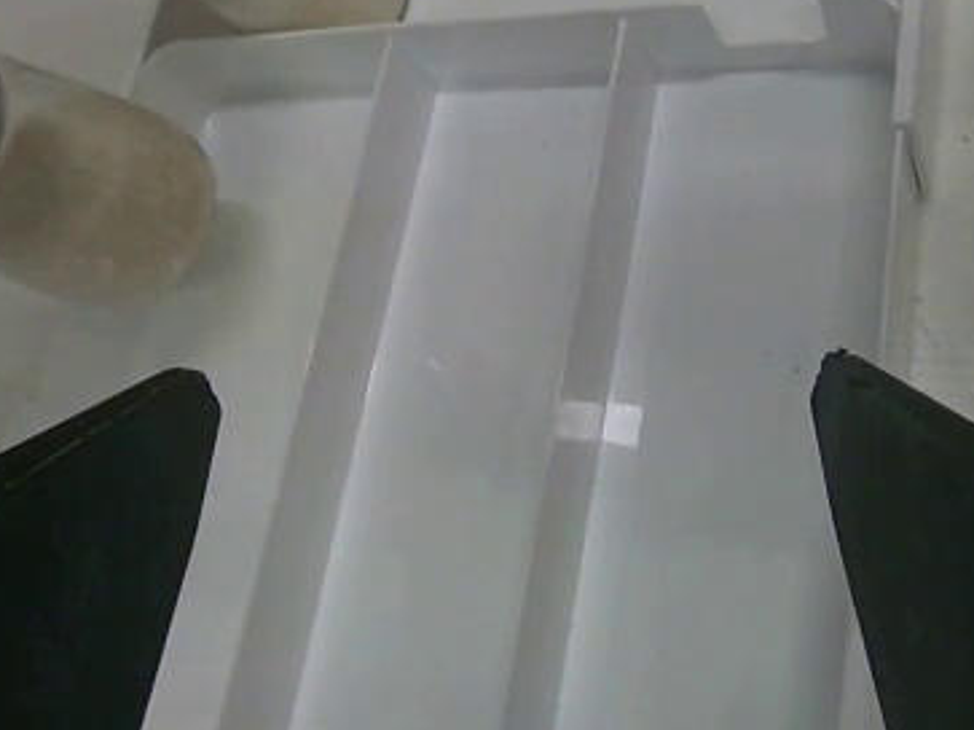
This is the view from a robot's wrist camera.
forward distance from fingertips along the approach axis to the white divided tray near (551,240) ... 129 mm
